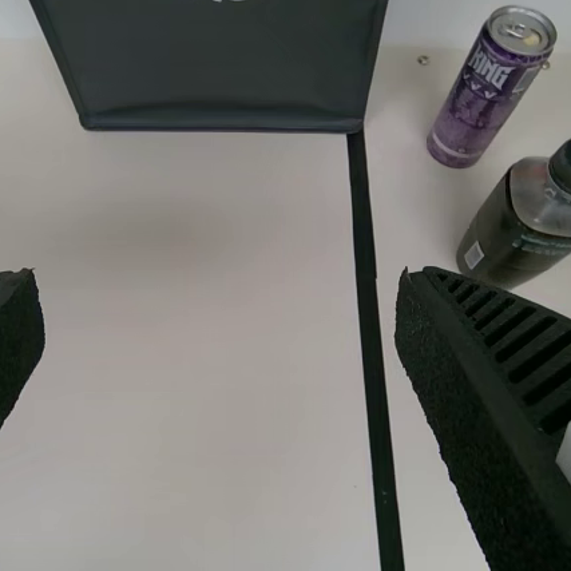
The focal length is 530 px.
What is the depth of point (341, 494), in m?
0.40
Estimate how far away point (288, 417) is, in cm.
42.4
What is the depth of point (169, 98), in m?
0.50
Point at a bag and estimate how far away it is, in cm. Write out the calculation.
Location: (191, 28)
Edge pixels: (44, 30), (380, 30)
Apparent span = 380 - 44 = 336 px
Physical span ≈ 28.0 cm
Distance from the camera = focal length × physical span / apparent span = 530 × 28.0 / 336 = 44.2 cm
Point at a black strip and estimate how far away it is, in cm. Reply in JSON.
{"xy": [360, 199], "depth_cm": 51.6}
